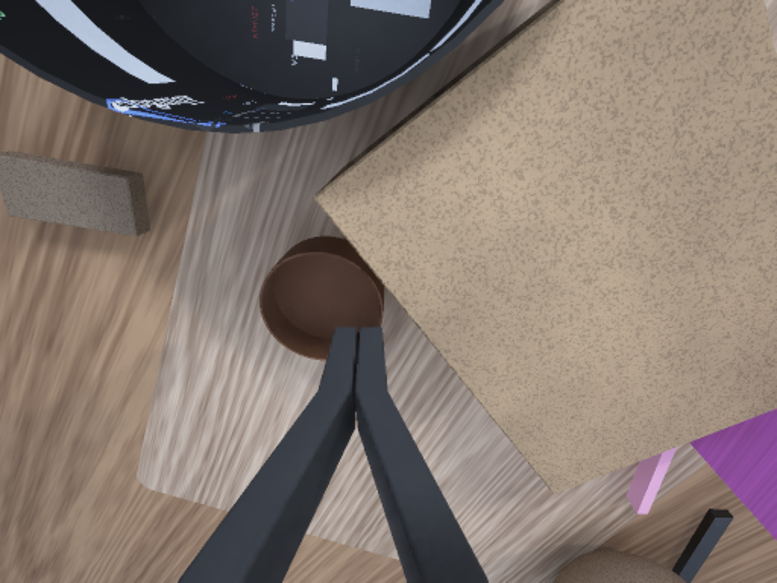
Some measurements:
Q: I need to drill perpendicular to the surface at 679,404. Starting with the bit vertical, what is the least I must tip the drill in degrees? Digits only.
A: 0
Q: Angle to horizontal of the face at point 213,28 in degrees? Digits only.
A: 0
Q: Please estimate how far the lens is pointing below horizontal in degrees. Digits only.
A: 63
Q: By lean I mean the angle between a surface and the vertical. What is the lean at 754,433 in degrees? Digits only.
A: 0
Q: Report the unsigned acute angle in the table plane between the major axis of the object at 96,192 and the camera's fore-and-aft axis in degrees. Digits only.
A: 83
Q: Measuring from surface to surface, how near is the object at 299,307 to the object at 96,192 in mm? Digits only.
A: 70
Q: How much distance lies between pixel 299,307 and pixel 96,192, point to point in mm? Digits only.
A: 114
